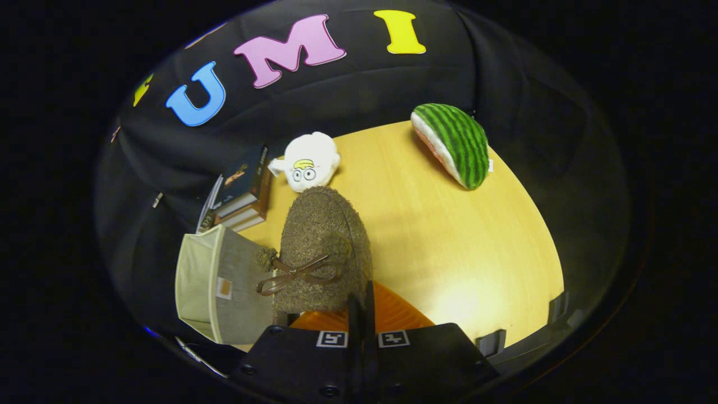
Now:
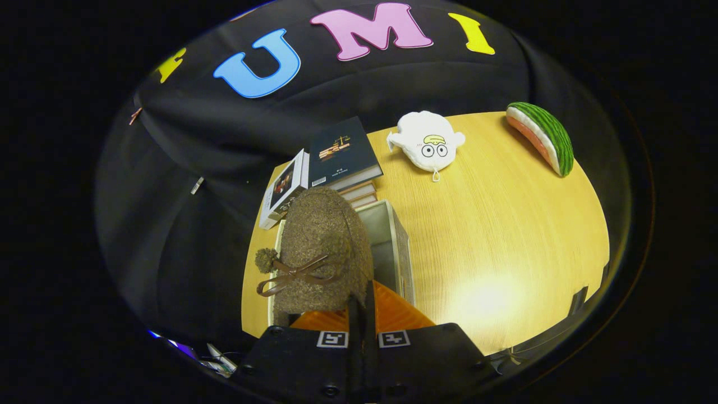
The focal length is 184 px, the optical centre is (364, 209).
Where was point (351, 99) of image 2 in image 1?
[267, 124]
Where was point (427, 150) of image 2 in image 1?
[296, 175]
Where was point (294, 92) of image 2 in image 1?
[223, 120]
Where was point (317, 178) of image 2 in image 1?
[217, 202]
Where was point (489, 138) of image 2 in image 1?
[385, 152]
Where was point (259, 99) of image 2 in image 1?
[198, 127]
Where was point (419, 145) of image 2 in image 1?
[291, 170]
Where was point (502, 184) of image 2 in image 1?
[376, 203]
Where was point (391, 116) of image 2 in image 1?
hidden
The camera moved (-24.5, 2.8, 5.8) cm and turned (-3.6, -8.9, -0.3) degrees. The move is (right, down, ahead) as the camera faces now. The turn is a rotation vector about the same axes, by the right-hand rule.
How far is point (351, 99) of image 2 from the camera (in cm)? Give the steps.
Match in image 1: (267, 124)
Lens distortion: too large to triangulate
Depth by eye ~ 55.9 cm
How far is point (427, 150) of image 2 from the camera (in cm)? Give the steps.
Match in image 1: (296, 175)
Lens distortion: too large to triangulate
Depth by eye ~ 38.5 cm
